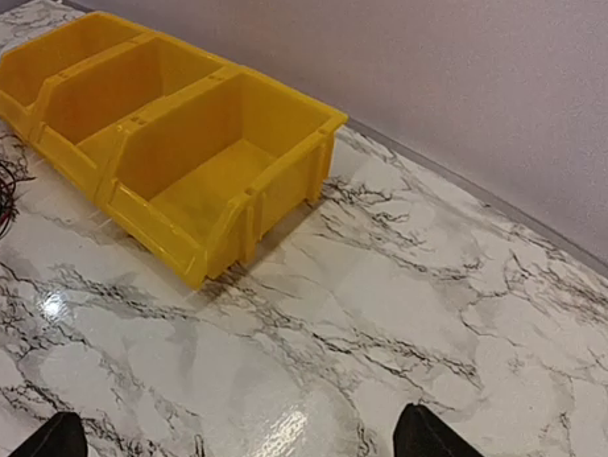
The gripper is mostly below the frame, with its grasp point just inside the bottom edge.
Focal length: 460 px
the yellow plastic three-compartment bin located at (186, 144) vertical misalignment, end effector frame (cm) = down by 3.6
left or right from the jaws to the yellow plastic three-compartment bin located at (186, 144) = left
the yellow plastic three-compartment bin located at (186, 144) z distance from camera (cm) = 39.7
